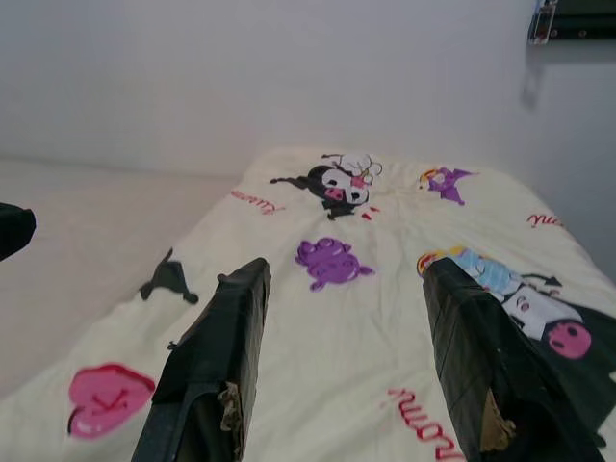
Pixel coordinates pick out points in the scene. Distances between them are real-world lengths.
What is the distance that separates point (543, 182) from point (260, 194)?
62.3 centimetres

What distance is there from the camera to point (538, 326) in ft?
1.443

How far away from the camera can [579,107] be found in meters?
0.800

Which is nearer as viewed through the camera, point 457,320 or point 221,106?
point 457,320

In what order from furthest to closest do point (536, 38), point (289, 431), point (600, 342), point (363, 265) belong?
point (536, 38) > point (363, 265) > point (600, 342) > point (289, 431)

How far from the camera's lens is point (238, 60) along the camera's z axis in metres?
0.868

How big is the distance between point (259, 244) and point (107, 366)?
0.268 m

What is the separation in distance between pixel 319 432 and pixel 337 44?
2.477 feet

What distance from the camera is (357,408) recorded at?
1.108ft

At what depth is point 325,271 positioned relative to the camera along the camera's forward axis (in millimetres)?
529

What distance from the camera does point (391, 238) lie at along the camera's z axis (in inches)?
24.66

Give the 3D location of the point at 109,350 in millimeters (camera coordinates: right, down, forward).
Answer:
(-194, 122, 382)

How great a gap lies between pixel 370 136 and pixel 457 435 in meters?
0.843

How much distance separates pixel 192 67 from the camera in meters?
0.892

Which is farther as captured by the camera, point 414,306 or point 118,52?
point 118,52

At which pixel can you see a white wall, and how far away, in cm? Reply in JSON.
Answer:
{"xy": [290, 67], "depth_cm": 85.6}

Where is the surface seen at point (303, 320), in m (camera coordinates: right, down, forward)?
(-0.003, 0.106, 0.441)

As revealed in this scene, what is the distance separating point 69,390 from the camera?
33.6 cm
